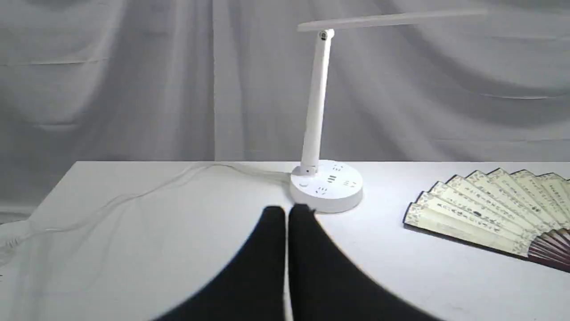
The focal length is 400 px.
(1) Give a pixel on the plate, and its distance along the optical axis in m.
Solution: No plate in this image.
(2) Looking at this photo, what's the depth of the spot at pixel 348,217? No need to be exact.
Solution: Roughly 0.7 m.
(3) Any lamp in view?
Solution: Yes.
